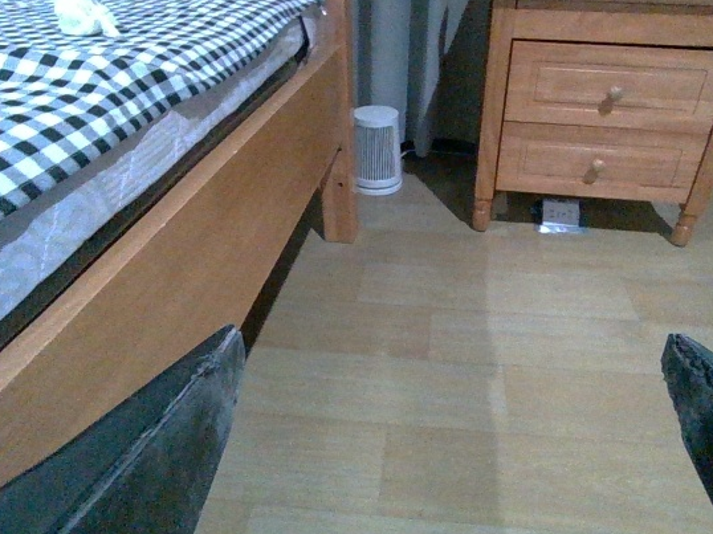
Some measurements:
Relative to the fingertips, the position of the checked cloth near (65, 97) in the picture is higher.
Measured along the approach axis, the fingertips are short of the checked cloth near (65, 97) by 24 cm.
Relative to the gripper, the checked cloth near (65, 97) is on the left.
